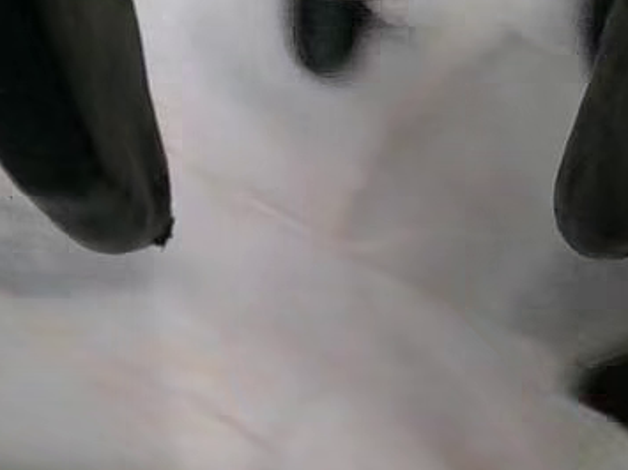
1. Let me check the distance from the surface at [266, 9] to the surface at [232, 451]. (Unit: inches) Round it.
15 in
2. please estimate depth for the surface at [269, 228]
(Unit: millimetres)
610 mm
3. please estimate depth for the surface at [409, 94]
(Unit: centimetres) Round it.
61 cm
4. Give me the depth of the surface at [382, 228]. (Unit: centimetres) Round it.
61 cm
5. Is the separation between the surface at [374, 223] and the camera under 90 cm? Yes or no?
Yes
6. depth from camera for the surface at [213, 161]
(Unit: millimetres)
608 mm
